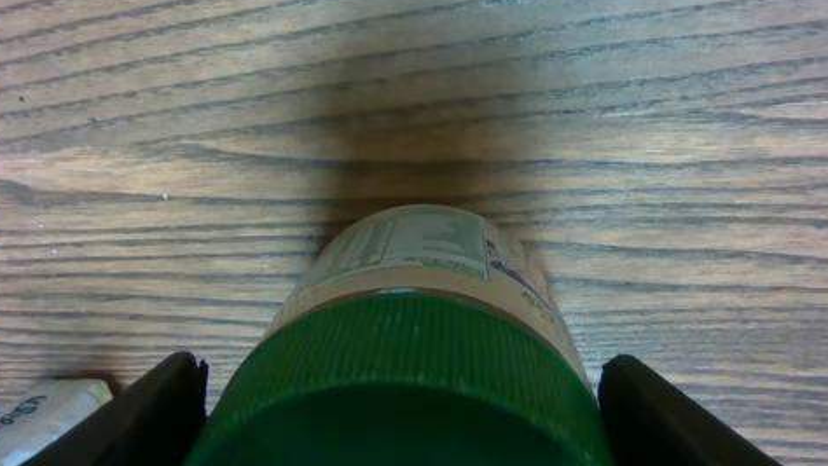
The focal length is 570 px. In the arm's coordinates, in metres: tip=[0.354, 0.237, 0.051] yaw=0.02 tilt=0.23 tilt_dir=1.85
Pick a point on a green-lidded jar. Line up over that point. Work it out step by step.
Green-lidded jar: pixel (409, 388)
Going straight down, the gripper lands at: (431, 263)
Offset right in the picture ≈ 0.000 m
Offset up in the picture ≈ 0.016 m (measured parallel to the ground, though from here the point appears below the landing spot)
Picture right, in the arm's axes = (cos(yaw), sin(yaw)) = (cos(0.02), sin(0.02)) = (1.000, 0.020)
Picture up, in the arm's axes = (-sin(yaw), cos(yaw)) = (-0.020, 1.000)
Move = offset right · picture right + offset up · picture up = 0.000 · (1.000, 0.020) + 0.016 · (-0.020, 1.000) = (0.000, 0.016) m
Target = tip + move = (0.354, 0.237) + (0.000, 0.016) = (0.354, 0.253) m
Length of the move = √(0.000² + 0.016²) = 0.016 m
Lined up before the move (within 0.02 m)? 0.016 < 0.02, so yes
